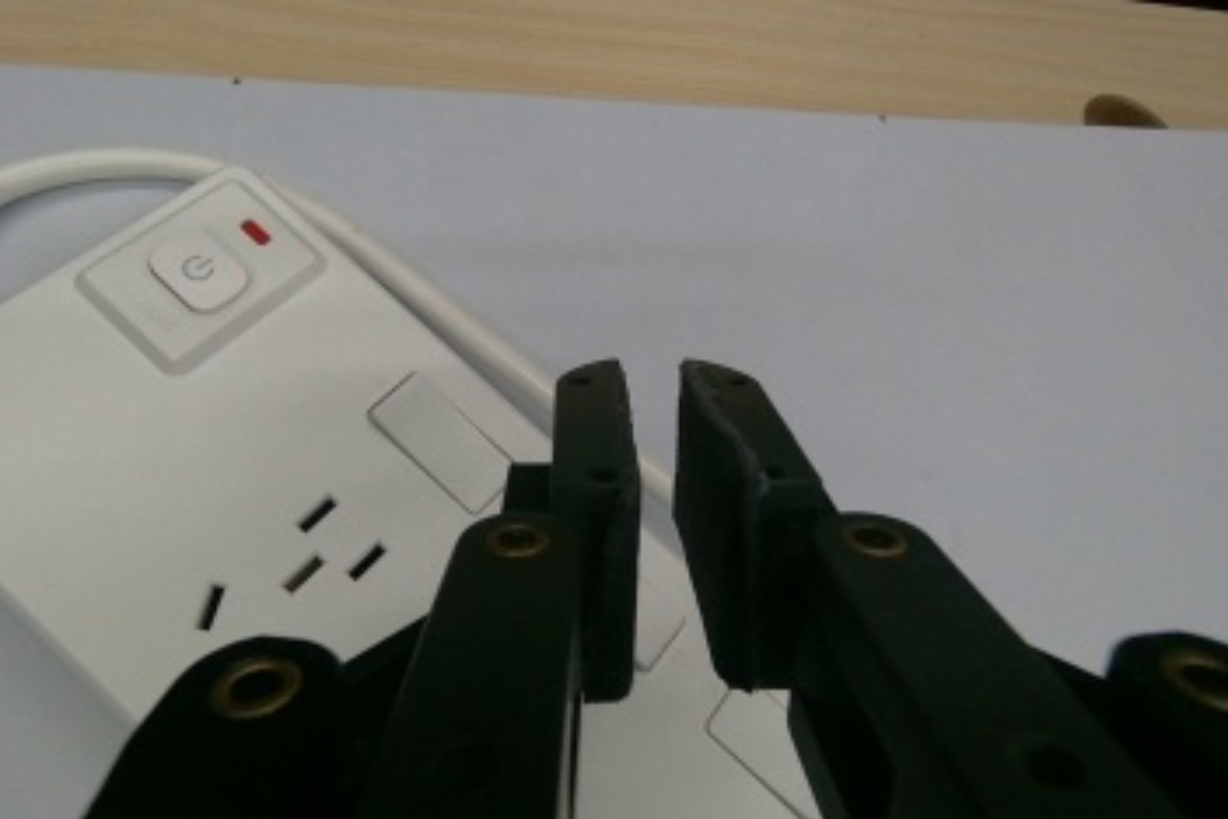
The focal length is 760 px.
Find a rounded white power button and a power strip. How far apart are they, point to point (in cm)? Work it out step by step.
Rounded white power button: pixel (194, 264), depth ≈ 14.8 cm
Power strip: pixel (197, 446), depth ≈ 13.8 cm
Difference in the image plane ≈ 3.6 cm
Depth difference = 14.8 - 13.8 = 1.0 cm
Distance = sqrt(difference in the image plane^2 + depth difference^2) = sqrt(3.6^2 + 1.0^2) = 3.7 cm
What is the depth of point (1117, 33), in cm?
34.5
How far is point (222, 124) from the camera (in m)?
0.192
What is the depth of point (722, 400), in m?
0.096
